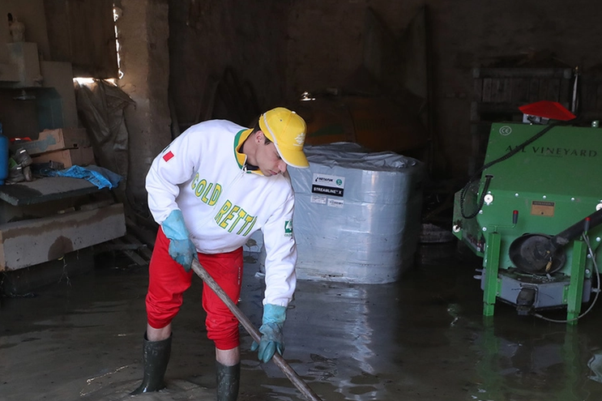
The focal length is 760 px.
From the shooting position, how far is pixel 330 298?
547cm

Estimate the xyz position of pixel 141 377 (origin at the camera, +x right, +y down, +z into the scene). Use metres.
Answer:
(-0.82, 0.91, 3.89)

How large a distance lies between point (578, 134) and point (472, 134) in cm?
257

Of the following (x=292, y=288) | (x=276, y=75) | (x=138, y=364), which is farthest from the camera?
(x=276, y=75)

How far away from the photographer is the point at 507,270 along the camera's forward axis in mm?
4998

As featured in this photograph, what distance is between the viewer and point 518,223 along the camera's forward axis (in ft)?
15.9

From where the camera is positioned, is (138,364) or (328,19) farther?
(328,19)

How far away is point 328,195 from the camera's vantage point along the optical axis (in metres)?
5.73

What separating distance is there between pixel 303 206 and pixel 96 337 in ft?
6.43

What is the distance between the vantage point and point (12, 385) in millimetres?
3798

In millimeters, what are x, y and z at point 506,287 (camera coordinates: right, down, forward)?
(1346, 567, 4930)

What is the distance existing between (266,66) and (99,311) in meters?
5.78

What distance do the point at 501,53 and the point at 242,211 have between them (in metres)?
7.48

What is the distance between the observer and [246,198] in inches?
125

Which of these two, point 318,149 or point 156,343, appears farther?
point 318,149

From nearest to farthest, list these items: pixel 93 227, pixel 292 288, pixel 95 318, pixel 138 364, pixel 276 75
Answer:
pixel 292 288 < pixel 138 364 < pixel 95 318 < pixel 93 227 < pixel 276 75

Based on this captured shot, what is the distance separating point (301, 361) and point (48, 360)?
1383mm

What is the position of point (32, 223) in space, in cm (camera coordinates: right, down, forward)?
(-188, 17, 539)

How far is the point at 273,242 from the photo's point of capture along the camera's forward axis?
10.4 feet

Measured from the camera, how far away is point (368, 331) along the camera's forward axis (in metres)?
4.75

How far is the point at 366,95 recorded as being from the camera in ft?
28.6

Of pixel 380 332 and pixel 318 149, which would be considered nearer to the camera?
pixel 380 332

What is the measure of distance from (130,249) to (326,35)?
17.4 feet
